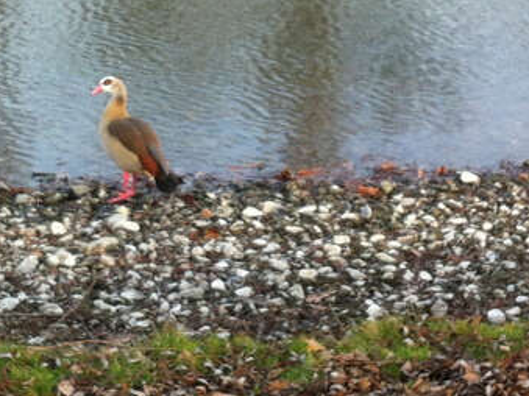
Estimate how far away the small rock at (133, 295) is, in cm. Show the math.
Opposite edges: (120, 296), (143, 295)
Actual size ≈ 22.4 cm
Size in pixels = √((143 − 120)² + (296 − 295)²) = 23 px
Focal length ≈ 1080 px
Distance from the camera = focal length × actual size ÷ size in pixels = 1080 × 22.4 ÷ 23 = 1051.8 cm
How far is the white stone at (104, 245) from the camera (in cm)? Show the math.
Opposite edges: (87, 251), (117, 239)
Actual size ≈ 35.6 cm
Size in pixels = √((117 − 87)² + (251 − 239)²) = 32 px
Distance from the camera = focal length × actual size ÷ size in pixels = 1080 × 35.6 ÷ 32 = 1201.5 cm
